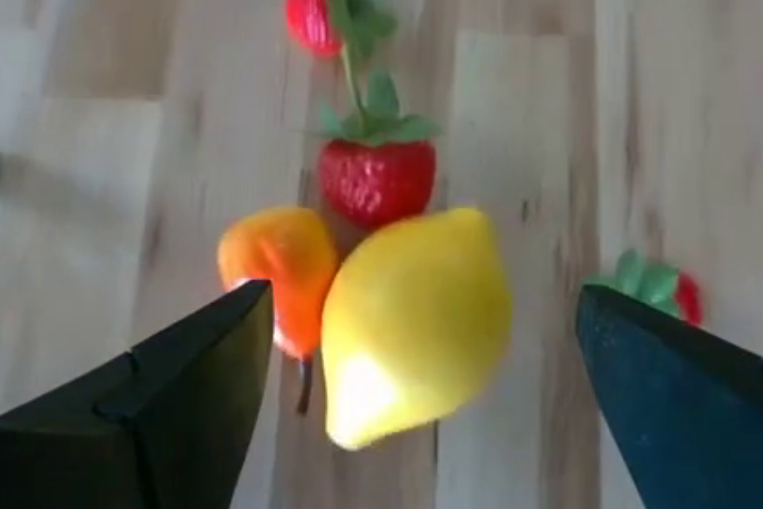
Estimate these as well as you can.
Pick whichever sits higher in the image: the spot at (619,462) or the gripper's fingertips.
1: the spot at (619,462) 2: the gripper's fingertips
2
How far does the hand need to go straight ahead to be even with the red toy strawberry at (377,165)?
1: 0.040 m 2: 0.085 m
1
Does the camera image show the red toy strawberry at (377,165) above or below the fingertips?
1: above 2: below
1
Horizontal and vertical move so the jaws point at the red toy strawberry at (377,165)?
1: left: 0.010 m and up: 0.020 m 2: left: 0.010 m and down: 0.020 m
1
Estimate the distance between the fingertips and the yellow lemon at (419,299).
0.015 m
